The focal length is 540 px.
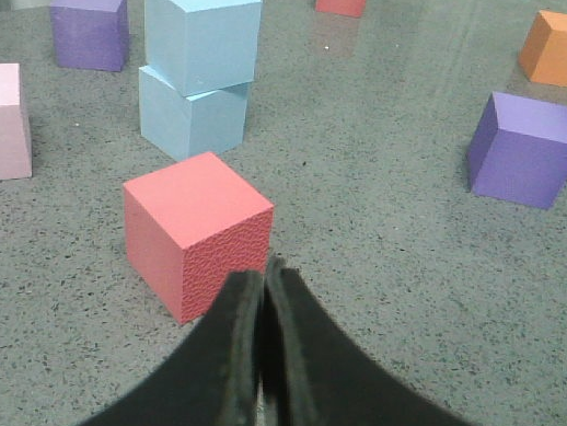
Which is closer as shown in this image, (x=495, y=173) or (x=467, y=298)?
(x=467, y=298)

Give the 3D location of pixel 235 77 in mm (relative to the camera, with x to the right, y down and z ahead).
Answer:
(-35, -100, 388)

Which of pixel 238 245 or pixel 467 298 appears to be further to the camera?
pixel 467 298

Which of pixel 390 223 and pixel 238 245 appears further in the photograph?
pixel 390 223

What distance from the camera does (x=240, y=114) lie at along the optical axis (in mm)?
420

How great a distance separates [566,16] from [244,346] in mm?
659

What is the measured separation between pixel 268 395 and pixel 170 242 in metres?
0.176

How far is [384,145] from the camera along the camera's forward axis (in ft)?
1.546

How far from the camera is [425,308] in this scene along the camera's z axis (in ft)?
1.102

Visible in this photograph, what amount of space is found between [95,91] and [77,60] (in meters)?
0.049

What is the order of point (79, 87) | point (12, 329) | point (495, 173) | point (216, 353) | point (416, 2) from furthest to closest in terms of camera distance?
point (416, 2) > point (79, 87) > point (495, 173) > point (12, 329) > point (216, 353)

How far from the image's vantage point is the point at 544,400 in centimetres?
30.0

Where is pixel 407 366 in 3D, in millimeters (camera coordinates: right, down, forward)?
(67, 83, 303)

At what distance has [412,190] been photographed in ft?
1.399

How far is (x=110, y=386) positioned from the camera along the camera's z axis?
0.268 metres

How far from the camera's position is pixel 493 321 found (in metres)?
0.336

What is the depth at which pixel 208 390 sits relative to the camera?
7.1 centimetres

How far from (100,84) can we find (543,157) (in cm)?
37.7

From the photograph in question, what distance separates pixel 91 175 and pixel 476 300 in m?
0.276

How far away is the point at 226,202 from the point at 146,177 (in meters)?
0.048

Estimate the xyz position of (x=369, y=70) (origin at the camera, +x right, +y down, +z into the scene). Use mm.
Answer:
(94, -156, 583)

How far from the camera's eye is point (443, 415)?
6.7cm

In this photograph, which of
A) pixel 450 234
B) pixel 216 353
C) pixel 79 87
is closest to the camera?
pixel 216 353
